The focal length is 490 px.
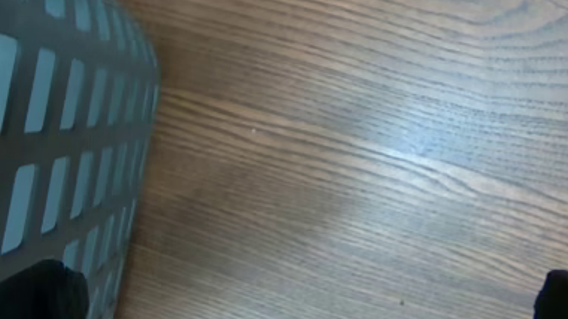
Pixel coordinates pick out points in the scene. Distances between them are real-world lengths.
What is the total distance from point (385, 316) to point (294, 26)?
208mm

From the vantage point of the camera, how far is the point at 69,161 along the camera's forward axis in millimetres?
185

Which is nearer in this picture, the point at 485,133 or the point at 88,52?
the point at 88,52

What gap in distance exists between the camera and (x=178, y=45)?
333 mm

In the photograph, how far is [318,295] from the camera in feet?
1.114

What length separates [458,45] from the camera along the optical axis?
319mm

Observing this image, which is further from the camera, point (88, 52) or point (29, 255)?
point (88, 52)

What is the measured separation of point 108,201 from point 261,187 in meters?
0.111

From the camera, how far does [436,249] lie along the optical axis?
13.02 inches

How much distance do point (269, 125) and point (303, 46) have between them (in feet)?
0.193

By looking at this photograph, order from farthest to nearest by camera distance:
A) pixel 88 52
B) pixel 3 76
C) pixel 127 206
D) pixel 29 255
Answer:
pixel 127 206 > pixel 88 52 > pixel 29 255 > pixel 3 76

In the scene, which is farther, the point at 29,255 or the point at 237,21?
the point at 237,21

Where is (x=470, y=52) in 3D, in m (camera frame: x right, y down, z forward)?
(0.127, -0.072, 0.319)

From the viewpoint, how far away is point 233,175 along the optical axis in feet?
1.107

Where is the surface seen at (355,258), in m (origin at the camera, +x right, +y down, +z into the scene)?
(0.049, 0.067, 0.335)

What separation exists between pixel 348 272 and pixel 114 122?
0.186m

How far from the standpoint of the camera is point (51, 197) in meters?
0.176

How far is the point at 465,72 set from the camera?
320 millimetres

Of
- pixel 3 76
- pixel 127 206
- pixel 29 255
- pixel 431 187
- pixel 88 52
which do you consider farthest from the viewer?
pixel 431 187

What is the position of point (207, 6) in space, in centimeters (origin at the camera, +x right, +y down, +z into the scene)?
(-5.2, -10.5, 32.9)

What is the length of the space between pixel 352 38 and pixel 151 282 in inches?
8.61

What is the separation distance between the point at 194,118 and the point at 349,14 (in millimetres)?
128

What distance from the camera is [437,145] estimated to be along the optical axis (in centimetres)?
32.5
